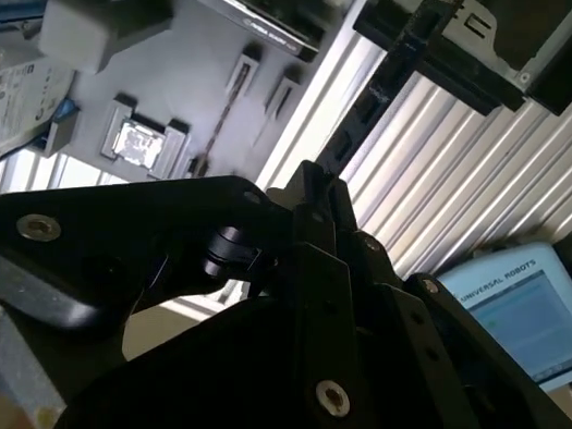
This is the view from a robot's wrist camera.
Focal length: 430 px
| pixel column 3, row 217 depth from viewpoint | 0.07 m |
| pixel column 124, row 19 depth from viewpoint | 0.25 m |
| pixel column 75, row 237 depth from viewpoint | 0.08 m |
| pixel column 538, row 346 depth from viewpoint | 0.46 m |
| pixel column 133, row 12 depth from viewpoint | 0.27 m |
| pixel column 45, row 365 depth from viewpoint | 0.06 m |
